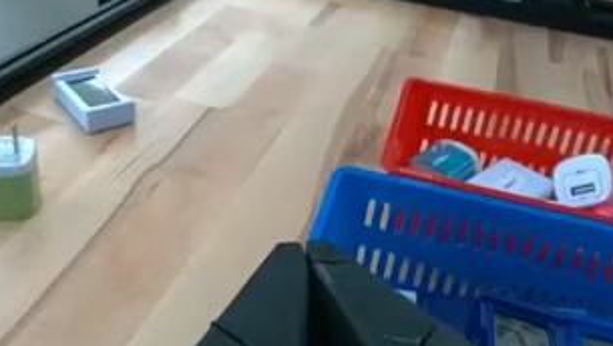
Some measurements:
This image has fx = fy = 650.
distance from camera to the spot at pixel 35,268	303 millimetres
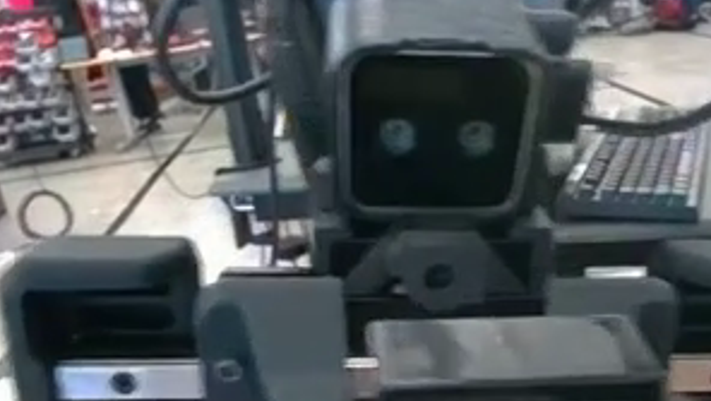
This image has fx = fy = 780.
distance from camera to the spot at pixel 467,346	91 millimetres
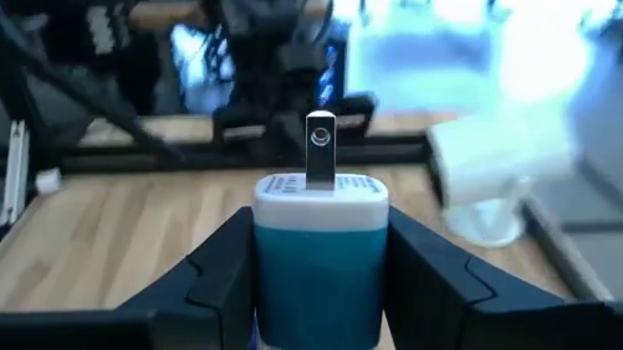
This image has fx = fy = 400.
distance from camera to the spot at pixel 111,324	35 millimetres
